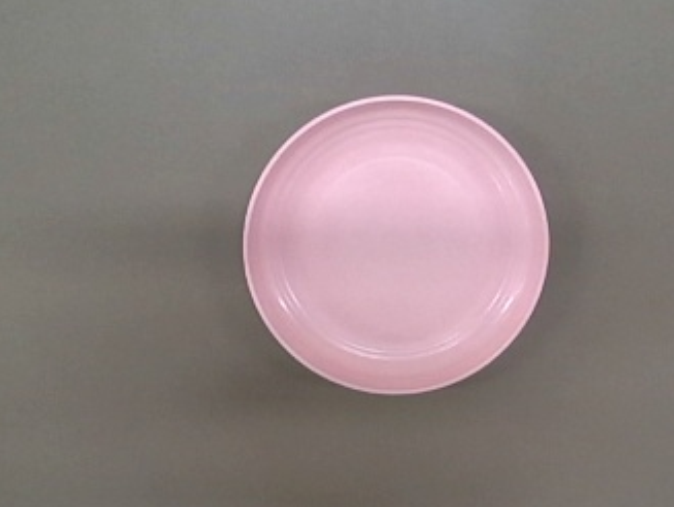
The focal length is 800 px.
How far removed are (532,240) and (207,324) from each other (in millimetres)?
229

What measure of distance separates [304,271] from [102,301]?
0.142 meters

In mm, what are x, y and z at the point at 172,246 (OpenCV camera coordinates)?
(-110, -4, 547)

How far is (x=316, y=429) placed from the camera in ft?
1.885

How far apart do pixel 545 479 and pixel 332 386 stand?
6.87 inches

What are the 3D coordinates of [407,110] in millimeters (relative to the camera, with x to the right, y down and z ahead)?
(44, -88, 507)

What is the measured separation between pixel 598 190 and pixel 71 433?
0.410 meters

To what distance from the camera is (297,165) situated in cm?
52.3

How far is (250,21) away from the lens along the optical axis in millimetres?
512

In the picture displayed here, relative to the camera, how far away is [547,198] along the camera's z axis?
0.530 metres

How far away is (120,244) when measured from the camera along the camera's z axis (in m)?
0.548

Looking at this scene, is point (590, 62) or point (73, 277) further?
point (73, 277)

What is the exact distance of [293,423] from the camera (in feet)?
1.884

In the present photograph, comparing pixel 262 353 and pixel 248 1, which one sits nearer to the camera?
pixel 248 1

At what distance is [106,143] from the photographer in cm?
53.2

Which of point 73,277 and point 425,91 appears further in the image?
point 73,277

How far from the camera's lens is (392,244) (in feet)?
1.765

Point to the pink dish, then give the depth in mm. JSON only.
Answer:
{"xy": [394, 242], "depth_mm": 538}
